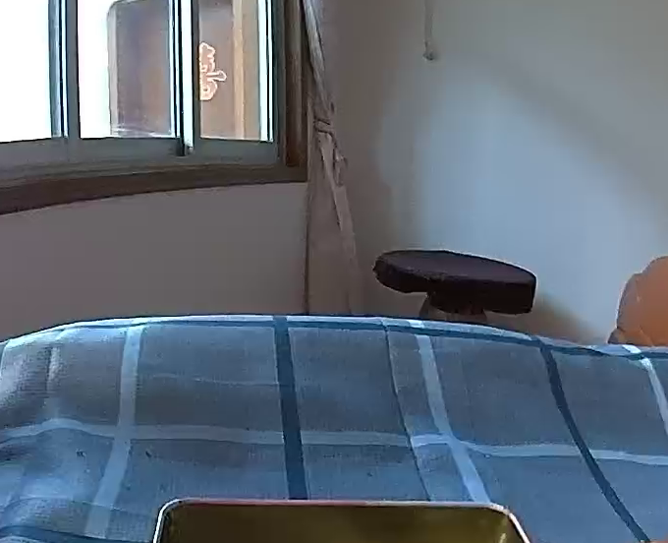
Q1. which one is more distant the surface at <140, 403> or the surface at <527, 219>
Answer in a sentence.
A1. Between the surface at <527, 219> and the surface at <140, 403>, the one that lies farther from the camera is the surface at <527, 219>.

Q2. Using depth, how far is the surface at <488, 166> from the surface at <640, 125>? Measure in m. Answer in a sentence.
A2. The distance from the surface at <488, 166> to the surface at <640, 125> is 0.72m.

Q3. Report the depth value at the surface at <605, 269>. Measure in m. Answer in a sentence.
A3. Seen from the camera, the surface at <605, 269> lies at a depth of 2.45m.

Q4. Any idea how far the surface at <605, 269> is from the surface at <448, 14>? Measure in m. Answer in a sentence.
A4. The surface at <605, 269> and the surface at <448, 14> are 1.26m apart.

